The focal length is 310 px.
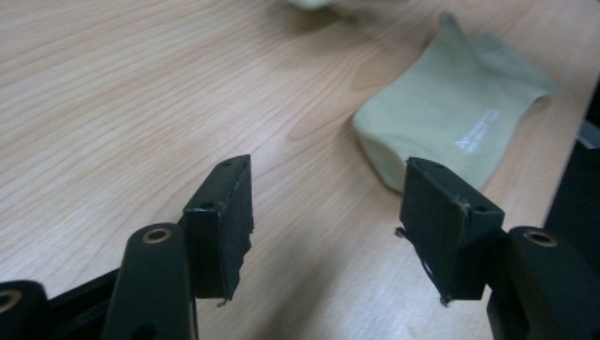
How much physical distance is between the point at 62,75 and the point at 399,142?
0.566ft

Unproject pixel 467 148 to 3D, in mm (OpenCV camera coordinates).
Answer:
(97, -13, 177)

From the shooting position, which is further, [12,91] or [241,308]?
[12,91]

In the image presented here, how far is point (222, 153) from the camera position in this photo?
0.475ft

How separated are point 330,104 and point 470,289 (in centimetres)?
12.4

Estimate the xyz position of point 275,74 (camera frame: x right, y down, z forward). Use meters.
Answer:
(-0.015, -0.056, 0.180)

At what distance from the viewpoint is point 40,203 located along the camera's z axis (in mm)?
117

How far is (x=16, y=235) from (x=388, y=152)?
0.505 feet

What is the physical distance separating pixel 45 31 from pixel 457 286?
22.1 centimetres

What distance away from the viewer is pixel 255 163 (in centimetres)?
14.6

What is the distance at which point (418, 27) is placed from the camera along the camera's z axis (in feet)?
0.791

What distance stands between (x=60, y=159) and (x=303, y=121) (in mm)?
111

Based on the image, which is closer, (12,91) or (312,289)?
(312,289)

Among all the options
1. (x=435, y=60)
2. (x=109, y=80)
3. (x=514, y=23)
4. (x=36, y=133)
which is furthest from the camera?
(x=514, y=23)

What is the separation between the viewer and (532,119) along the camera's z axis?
0.683 ft

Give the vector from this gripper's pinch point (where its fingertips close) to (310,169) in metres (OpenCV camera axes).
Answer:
(-0.005, -0.008, 0.037)

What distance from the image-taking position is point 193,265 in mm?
72

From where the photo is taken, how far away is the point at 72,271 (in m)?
0.108

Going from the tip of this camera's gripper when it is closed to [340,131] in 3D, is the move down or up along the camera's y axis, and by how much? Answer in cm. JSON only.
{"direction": "up", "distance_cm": 2.9}

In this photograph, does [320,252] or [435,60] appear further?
[435,60]

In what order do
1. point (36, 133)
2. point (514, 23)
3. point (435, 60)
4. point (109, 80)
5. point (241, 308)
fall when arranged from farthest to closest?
point (514, 23), point (435, 60), point (109, 80), point (36, 133), point (241, 308)

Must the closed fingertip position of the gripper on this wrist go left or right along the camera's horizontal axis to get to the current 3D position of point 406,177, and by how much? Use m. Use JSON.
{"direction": "right", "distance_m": 0.024}

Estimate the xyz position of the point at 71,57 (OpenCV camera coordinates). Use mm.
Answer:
(-118, -58, 157)

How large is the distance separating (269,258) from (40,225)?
86 mm

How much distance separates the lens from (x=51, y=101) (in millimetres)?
141

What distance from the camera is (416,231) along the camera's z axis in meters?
0.090

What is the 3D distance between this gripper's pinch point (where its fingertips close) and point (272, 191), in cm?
3.4
